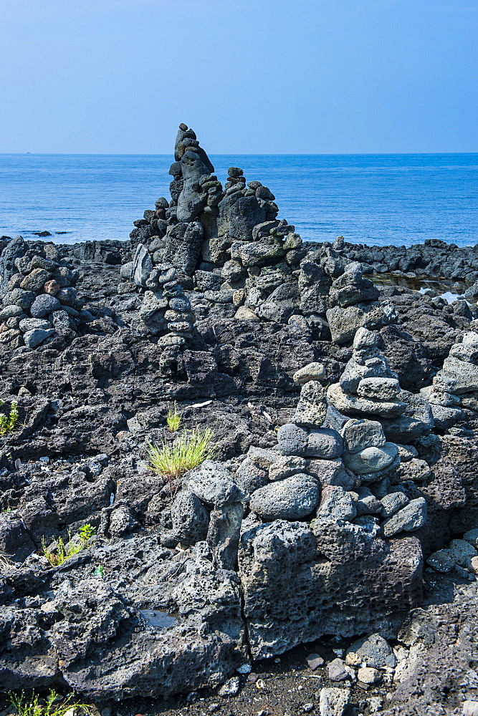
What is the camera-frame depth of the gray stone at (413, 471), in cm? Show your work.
Edges: (396, 472), (431, 471)
Actual size parallel to the image plane ~ 38.1 cm
Apparent size = sqrt((431 - 396)**2 + (472 - 471)**2) = 35 px
Focal length ~ 630 px
Depth = focal length * actual size / apparent size = 630 * 38.1 / 35 = 685.8 cm
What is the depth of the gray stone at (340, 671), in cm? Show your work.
Edges: (333, 659), (344, 680)
Actual size parallel to the image plane ~ 19.6 cm
Apparent size = sqrt((344 - 333)**2 + (680 - 659)**2) = 24 px
Depth = focal length * actual size / apparent size = 630 * 19.6 / 24 = 514.5 cm
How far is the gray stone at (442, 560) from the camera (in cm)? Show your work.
Edges: (432, 553), (451, 570)
Actual size parallel to the image plane ~ 25.9 cm
Apparent size = sqrt((451 - 432)**2 + (570 - 553)**2) = 25 px
Depth = focal length * actual size / apparent size = 630 * 25.9 / 25 = 652.7 cm
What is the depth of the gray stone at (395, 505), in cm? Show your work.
Edges: (380, 513), (405, 494)
Actual size parallel to the image plane ~ 30.6 cm
Apparent size = sqrt((405 - 380)**2 + (513 - 494)**2) = 31 px
Depth = focal length * actual size / apparent size = 630 * 30.6 / 31 = 621.9 cm
